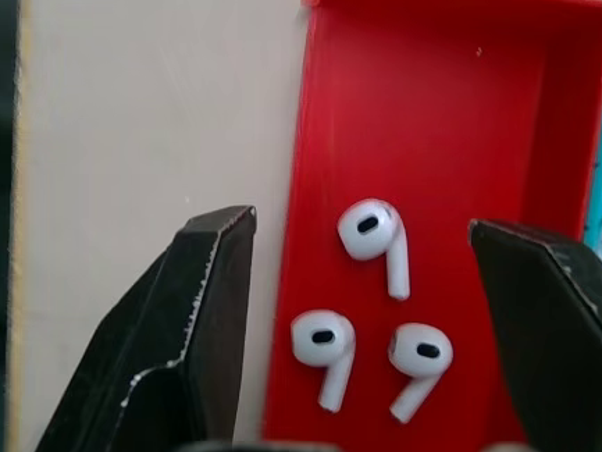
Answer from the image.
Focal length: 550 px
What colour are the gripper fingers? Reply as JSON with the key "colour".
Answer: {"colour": "black"}
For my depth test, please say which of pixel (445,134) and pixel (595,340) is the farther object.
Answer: pixel (445,134)
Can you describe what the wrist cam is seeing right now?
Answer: A few white wireless earbuds are lying loose in a shallow, straight-sided container. Two dark gripper fingers with worn edges reach in from the left and right. A plain pale surface fills most of the left side.
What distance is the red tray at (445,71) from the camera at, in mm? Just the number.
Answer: 145
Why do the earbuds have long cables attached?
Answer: They don't have cables; they're wireless earbuds with short stems.
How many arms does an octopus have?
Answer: An octopus has eight arms.
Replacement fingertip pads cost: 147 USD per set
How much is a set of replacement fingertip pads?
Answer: A set of replacement fingertip pads costs 147 USD.
